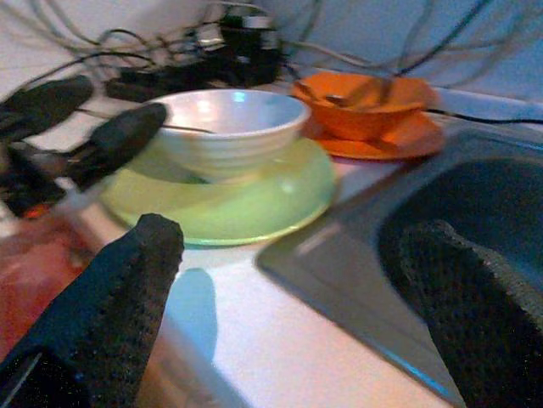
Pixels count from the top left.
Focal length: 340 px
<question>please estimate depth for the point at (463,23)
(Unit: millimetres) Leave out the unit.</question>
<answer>417</answer>
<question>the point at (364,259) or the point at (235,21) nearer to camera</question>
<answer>point at (364,259)</answer>
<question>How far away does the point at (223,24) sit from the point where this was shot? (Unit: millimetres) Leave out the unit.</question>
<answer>701</answer>
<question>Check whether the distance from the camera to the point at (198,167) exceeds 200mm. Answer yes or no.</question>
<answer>Yes.</answer>
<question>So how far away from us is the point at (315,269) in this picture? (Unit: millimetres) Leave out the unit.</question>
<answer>236</answer>
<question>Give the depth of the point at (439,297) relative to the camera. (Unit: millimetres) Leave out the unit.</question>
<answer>83</answer>
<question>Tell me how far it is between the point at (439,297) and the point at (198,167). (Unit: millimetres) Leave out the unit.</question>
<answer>248</answer>
